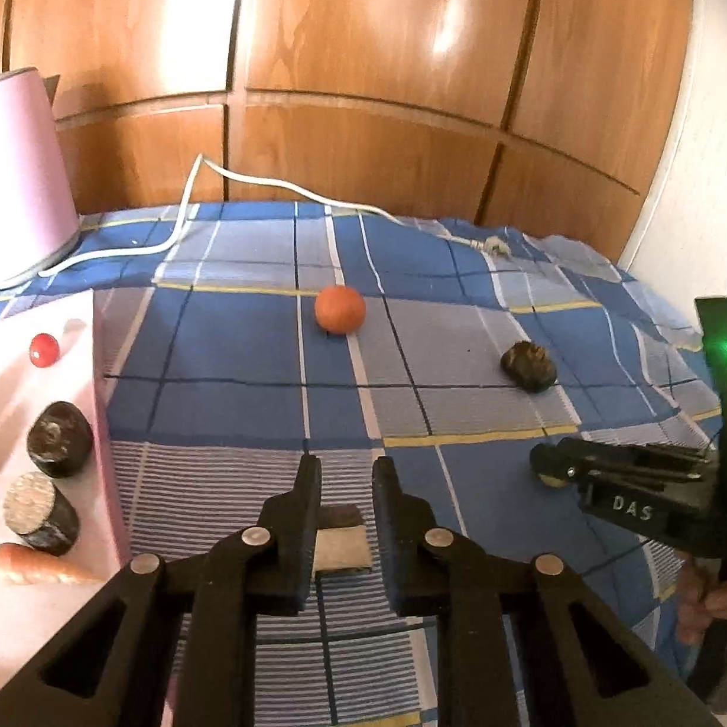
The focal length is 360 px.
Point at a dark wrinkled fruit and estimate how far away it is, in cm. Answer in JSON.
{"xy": [528, 364], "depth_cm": 25.9}
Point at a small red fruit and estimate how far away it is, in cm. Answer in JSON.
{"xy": [44, 349], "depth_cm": 19.2}
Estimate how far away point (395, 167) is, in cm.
45.4
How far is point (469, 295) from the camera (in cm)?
36.0
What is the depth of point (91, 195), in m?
0.397
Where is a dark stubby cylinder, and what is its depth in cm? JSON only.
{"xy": [341, 541], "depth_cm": 14.8}
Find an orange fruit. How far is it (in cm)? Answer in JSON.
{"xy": [340, 309], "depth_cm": 26.3}
